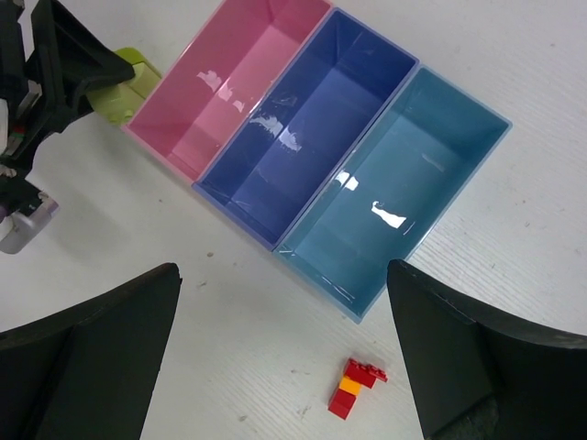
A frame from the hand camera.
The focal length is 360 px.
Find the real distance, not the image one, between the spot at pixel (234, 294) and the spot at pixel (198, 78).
187mm
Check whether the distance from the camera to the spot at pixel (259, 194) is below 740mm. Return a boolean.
true
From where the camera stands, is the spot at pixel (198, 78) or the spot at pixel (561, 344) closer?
the spot at pixel (561, 344)
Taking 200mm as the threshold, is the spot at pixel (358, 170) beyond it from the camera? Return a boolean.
true
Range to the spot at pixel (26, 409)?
66mm
